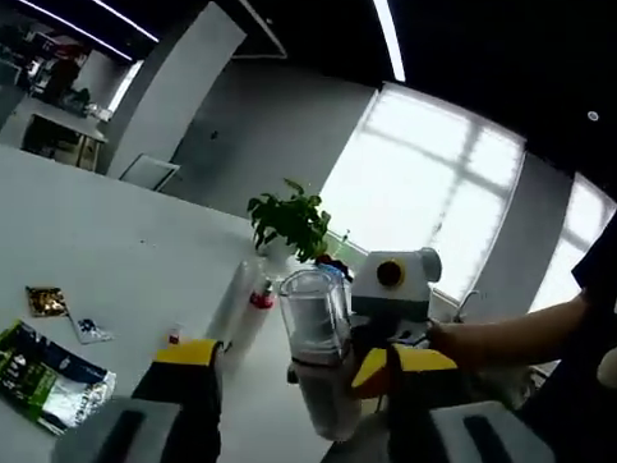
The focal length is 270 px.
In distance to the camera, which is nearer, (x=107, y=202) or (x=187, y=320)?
(x=187, y=320)

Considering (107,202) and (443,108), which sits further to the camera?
(443,108)

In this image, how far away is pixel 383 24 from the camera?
1.600 m

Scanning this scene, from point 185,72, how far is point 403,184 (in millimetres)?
2623

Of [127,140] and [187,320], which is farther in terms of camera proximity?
[127,140]

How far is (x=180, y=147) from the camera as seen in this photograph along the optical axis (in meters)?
3.600

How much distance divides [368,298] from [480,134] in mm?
2818

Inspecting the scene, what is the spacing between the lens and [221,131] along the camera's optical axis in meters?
3.361

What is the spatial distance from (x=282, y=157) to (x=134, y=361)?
9.527 ft

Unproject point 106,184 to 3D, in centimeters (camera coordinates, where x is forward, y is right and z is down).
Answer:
(81.6, -77.7, -17.5)

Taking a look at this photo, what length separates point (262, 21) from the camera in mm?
2382

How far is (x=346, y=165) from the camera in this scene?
2.753 metres

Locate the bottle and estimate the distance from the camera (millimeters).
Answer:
[319,348], 121 millimeters

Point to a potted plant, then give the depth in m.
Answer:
(290, 224), 1.100 m

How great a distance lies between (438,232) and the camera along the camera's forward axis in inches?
92.07

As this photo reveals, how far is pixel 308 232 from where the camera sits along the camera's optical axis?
3.623 ft

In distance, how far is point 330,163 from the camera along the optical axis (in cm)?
278.9

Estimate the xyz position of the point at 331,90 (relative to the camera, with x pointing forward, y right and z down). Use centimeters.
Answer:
(290.1, 27.8, -168.0)

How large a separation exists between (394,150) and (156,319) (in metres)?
2.657
